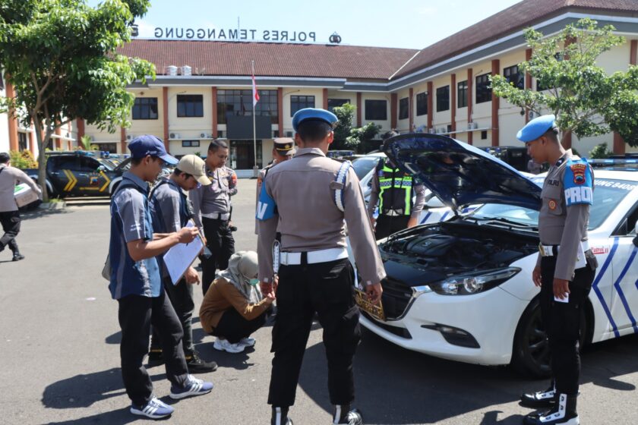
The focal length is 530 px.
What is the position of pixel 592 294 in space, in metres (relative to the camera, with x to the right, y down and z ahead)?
(2.02, 0.61, 3.93)

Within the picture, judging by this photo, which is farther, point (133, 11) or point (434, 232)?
point (133, 11)

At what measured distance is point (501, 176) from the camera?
4.05m

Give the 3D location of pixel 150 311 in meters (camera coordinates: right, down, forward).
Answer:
(-1.09, 0.64, 3.42)

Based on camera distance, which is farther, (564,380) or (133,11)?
(133,11)

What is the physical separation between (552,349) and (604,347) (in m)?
1.69

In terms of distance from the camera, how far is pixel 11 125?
2489cm

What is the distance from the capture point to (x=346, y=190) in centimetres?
299

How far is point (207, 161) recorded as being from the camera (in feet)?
17.9

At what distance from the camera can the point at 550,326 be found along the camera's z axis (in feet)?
11.0

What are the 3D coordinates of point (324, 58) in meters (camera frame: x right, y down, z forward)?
(0.45, -12.24, 42.16)

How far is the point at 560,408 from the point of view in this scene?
3.27m

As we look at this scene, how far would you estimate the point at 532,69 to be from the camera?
18766 millimetres

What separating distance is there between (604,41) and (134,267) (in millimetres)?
20166

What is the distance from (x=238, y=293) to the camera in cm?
450

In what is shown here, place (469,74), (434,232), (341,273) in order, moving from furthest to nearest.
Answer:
(469,74)
(434,232)
(341,273)

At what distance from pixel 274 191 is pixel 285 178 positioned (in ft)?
0.38

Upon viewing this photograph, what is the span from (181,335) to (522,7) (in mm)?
33177

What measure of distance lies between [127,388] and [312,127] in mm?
2040

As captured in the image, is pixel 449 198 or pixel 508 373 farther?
pixel 449 198

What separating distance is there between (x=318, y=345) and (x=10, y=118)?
23.8 metres

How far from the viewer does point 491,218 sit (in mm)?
5066

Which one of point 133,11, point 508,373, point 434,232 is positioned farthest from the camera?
point 133,11
